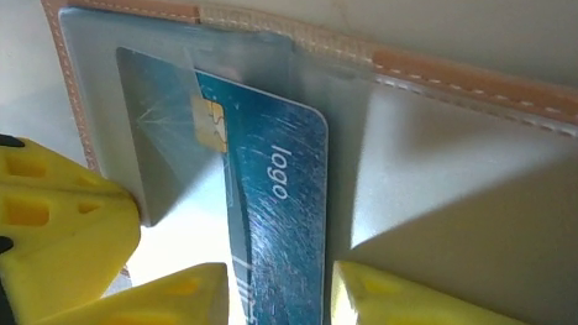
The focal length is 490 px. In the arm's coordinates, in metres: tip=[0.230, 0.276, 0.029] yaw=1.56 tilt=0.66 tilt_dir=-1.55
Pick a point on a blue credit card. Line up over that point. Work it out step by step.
Blue credit card: at (272, 137)
Going straight down, the gripper lands at: (289, 277)
Gap right in the image ~ -0.004 m
Gap up in the image ~ 0.031 m
Image right, in the arm's axes = (cos(yaw), sin(yaw)) = (cos(1.56), sin(1.56)) = (0.011, 1.000)
Image up, in the arm's axes = (-sin(yaw), cos(yaw)) = (-1.000, 0.011)
Move = gap right * image right + gap up * image up = -0.004 * (0.011, 1.000) + 0.031 * (-1.000, 0.011) = (-0.031, -0.004) m
Goal = tip + move = (0.230, 0.276) + (-0.031, -0.004) = (0.199, 0.272) m
Distance to move = sqrt((-0.031)**2 + (-0.004)**2) = 0.031 m
Lined up before the move (within 0.02 m)? 0.031 >= 0.02, so no
